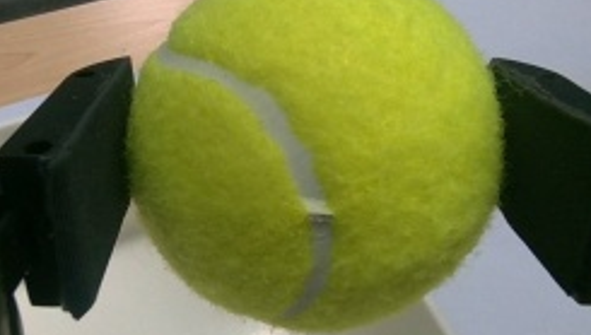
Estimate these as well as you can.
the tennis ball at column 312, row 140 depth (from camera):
6.2 cm.
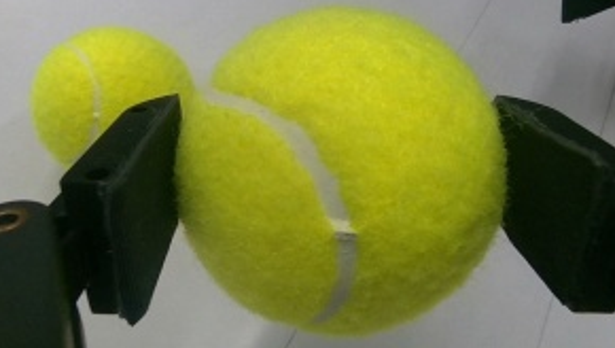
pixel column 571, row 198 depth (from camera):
7.8 cm.
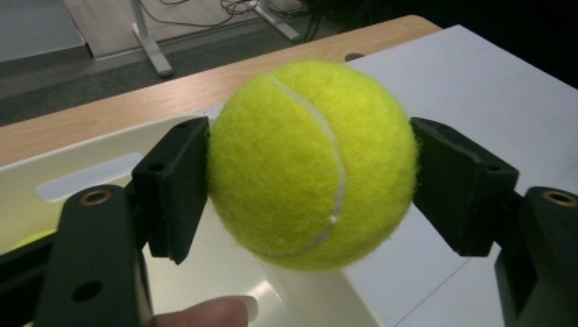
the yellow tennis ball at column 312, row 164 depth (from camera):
6.2 cm.
